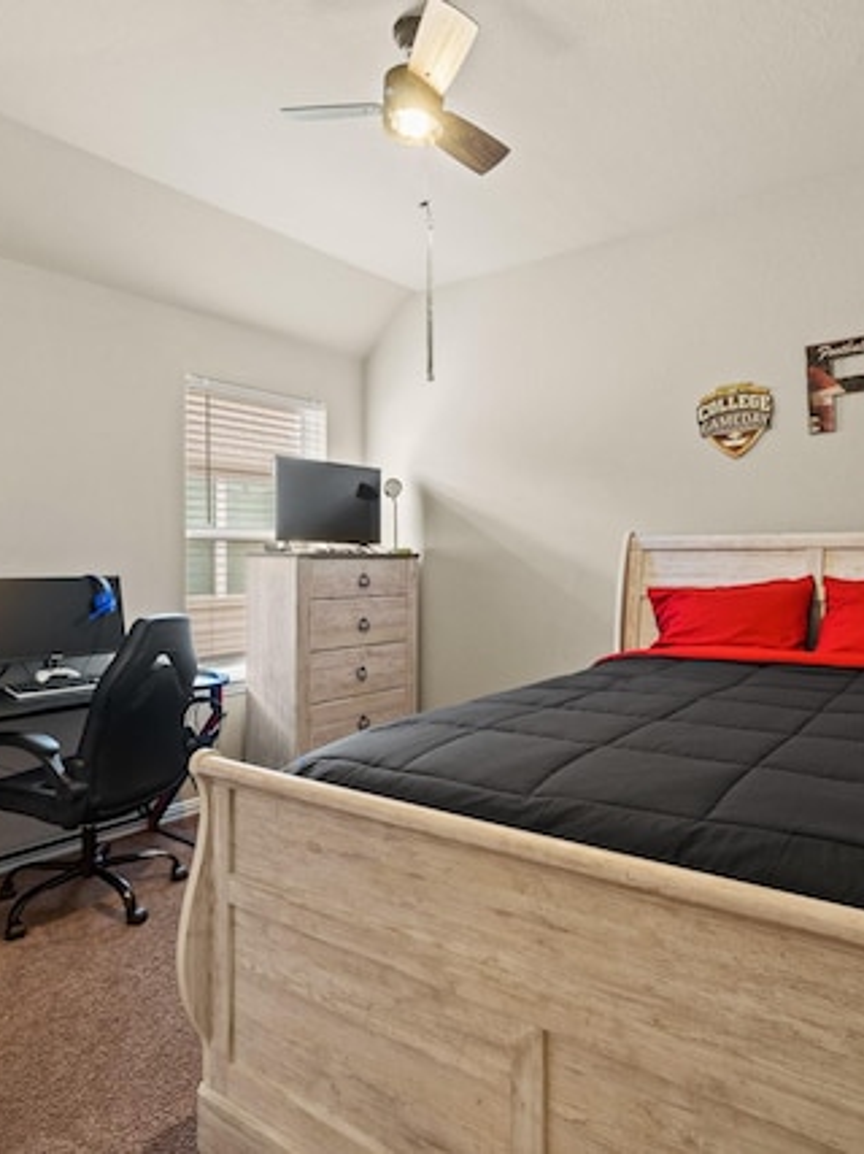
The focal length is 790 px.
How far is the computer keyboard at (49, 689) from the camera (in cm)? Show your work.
Opposite edges: (2, 694), (97, 680)
Actual span ≈ 34.1 cm
Apparent span = √((97 − 2)² + (694 − 680)²) = 96 px
Distance = focal length × actual span ÷ apparent span = 790 × 34.1 ÷ 96 = 280.6 cm
